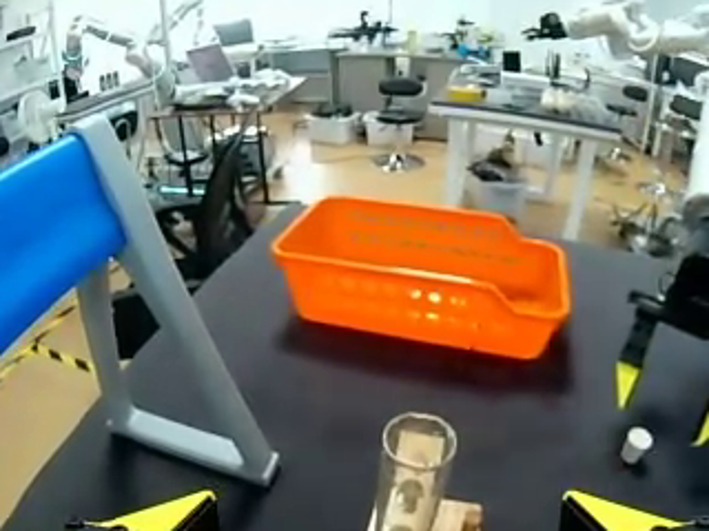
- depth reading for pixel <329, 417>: 39 cm
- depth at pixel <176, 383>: 43 cm
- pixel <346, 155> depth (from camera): 350 cm
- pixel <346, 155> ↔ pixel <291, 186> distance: 71 cm
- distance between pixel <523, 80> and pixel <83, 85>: 453 cm
